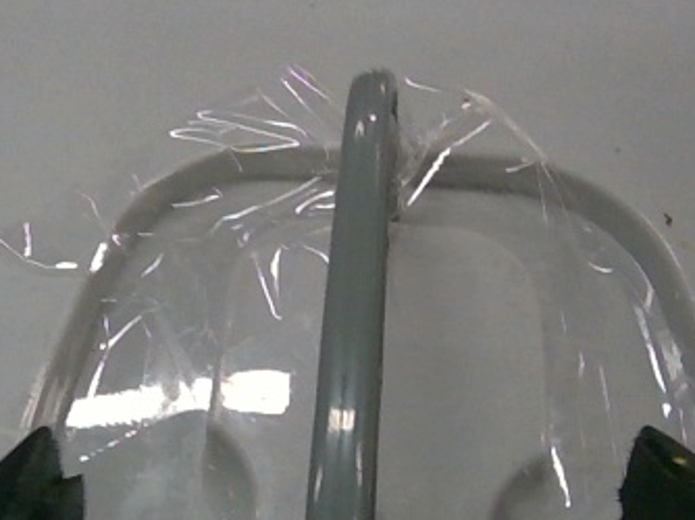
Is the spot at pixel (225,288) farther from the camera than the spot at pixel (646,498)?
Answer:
yes
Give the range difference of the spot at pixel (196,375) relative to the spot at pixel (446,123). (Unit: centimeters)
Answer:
-2.9 cm
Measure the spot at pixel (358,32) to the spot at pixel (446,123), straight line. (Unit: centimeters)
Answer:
2.8 cm
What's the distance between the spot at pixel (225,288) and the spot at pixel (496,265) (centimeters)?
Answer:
4.4 cm
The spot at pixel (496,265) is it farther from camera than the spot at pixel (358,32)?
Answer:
no
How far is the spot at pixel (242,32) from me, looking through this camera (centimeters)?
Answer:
16.7 cm
